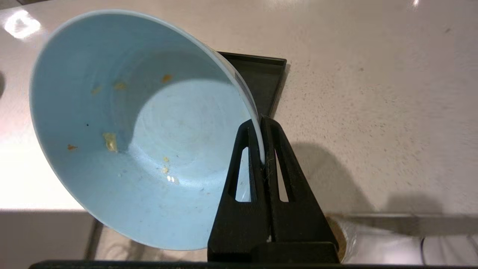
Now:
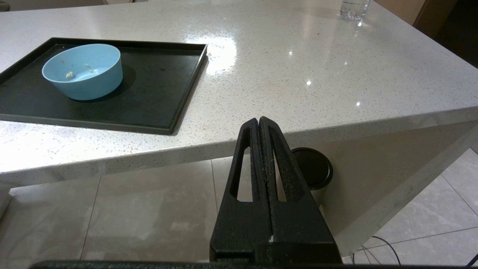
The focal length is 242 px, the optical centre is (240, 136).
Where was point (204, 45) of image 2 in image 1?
[284, 61]
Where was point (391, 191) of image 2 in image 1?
out of view
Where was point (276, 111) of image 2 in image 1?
[362, 178]
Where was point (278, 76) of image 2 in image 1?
[373, 117]
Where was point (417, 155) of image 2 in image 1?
out of view
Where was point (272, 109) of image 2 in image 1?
[358, 174]
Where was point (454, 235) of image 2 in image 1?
out of view
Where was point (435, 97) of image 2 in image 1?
out of view
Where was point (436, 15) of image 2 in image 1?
out of view
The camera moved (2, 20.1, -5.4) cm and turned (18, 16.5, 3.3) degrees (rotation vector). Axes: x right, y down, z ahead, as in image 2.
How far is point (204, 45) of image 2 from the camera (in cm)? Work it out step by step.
Match in image 1: (284, 61)
Lens distortion: small
With the camera's turn undone = (284, 61) rotated by (-18, -16.5, -3.3) degrees = (211, 140)
Parallax in y = 140 - 45 = 95 px
Pixels from centre = 140 - 136 = 4 px
Depth = (focal length * move down - pixels from centre * move ahead) / parallax = (242 * 20.1 - 4 * (-5.4)) / 95 = (4864.2 - (-21.6)) / 95 = 4885.8 / 95 = 51.4 cm
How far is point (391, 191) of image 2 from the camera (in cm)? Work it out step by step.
Match in image 1: out of view, so can't triangulate
Estimated depth ~ 68.7 cm
